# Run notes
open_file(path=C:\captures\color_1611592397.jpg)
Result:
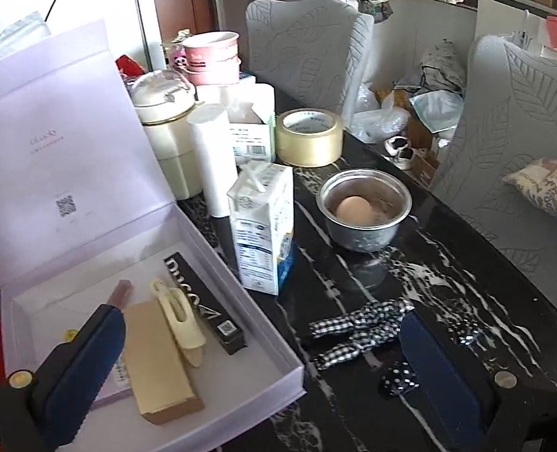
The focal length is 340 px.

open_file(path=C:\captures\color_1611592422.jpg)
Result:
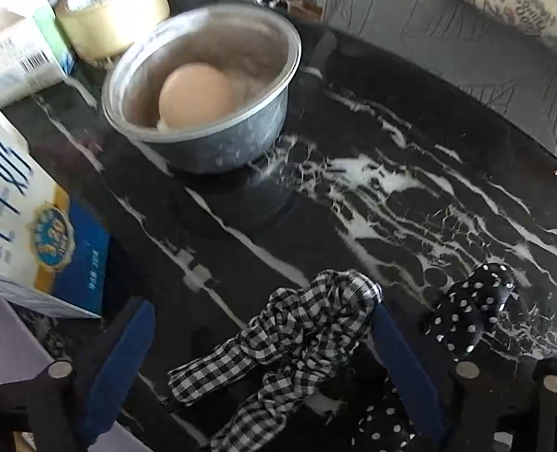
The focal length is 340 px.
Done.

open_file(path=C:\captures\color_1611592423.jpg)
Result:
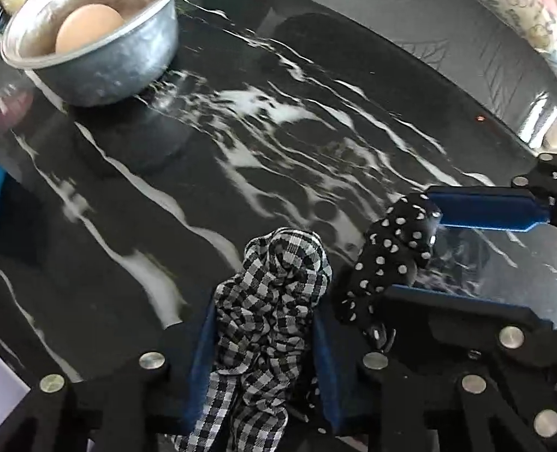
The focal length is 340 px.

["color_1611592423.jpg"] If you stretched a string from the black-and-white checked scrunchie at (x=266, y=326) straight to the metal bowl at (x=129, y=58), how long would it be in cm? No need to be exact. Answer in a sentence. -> Going straight from the black-and-white checked scrunchie at (x=266, y=326) to the metal bowl at (x=129, y=58) covers 13 cm.
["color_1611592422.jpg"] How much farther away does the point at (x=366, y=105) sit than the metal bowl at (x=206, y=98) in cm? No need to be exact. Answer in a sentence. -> Along the depth axis, the point at (x=366, y=105) lies beyond the metal bowl at (x=206, y=98) by 4 cm.
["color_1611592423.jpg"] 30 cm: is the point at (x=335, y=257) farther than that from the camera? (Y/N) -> N
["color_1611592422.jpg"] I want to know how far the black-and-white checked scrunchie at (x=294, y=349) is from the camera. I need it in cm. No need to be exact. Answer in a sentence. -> The range from the camera to the black-and-white checked scrunchie at (x=294, y=349) is 12 cm.
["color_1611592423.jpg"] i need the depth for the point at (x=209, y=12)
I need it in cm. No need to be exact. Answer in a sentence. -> In camera coordinates, the point at (x=209, y=12) has a depth of 20 cm.
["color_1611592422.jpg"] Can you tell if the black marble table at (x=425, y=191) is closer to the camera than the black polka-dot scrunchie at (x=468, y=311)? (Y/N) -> N
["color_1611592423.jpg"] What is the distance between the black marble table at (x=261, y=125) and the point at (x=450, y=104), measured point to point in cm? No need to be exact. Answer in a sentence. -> As the crow flies, the black marble table at (x=261, y=125) to the point at (x=450, y=104) is 13 cm.
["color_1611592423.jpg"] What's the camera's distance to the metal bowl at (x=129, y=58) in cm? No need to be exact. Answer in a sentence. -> From the lens, the metal bowl at (x=129, y=58) is about 13 cm away.
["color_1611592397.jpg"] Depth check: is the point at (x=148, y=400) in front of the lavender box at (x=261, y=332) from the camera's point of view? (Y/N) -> Y
